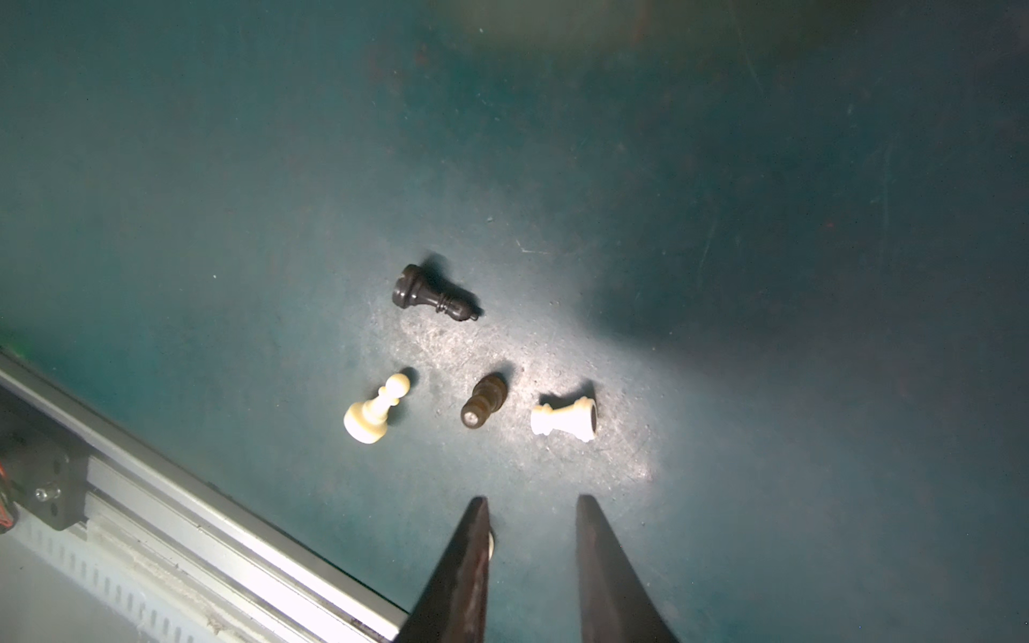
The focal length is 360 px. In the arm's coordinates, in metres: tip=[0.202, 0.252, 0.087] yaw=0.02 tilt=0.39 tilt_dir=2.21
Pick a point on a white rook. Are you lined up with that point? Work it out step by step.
White rook: at (566, 419)
Where the gripper would land: (559, 413)
Offset right in the picture ≈ 0.003 m
Offset up in the picture ≈ -0.002 m
Picture right, in the arm's axes = (cos(yaw), sin(yaw)) = (cos(0.02), sin(0.02)) = (1.000, 0.020)
Picture up, in the arm's axes = (-sin(yaw), cos(yaw)) = (-0.020, 1.000)
Move = offset right × picture right + offset up × picture up = 0.003 × (1.000, 0.020) + (-0.002) × (-0.020, 1.000) = (0.003, -0.002) m
Goal = tip + move = (0.202, 0.252) + (0.003, -0.002) = (0.205, 0.250) m
Distance to move = √(0.003² + (-0.002)²) = 0.004 m
Lined up (within 0.02 m)? 0.004 < 0.02, so yes
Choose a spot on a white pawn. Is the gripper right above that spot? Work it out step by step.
White pawn: at (376, 413)
Where the gripper would land: (559, 413)
Offset right in the picture ≈ -0.091 m
Offset up in the picture ≈ -0.008 m
Picture right, in the arm's axes = (cos(yaw), sin(yaw)) = (cos(0.02), sin(0.02)) = (1.000, 0.020)
Picture up, in the arm's axes = (-sin(yaw), cos(yaw)) = (-0.020, 1.000)
Move = offset right × picture right + offset up × picture up = -0.091 × (1.000, 0.020) + (-0.008) × (-0.020, 1.000) = (-0.091, -0.010) m
Goal = tip + move = (0.202, 0.252) + (-0.091, -0.010) = (0.111, 0.242) m
Distance to move = √((-0.091)² + (-0.010)²) = 0.092 m
Lined up (within 0.02 m)? 0.092 ≥ 0.02, so no
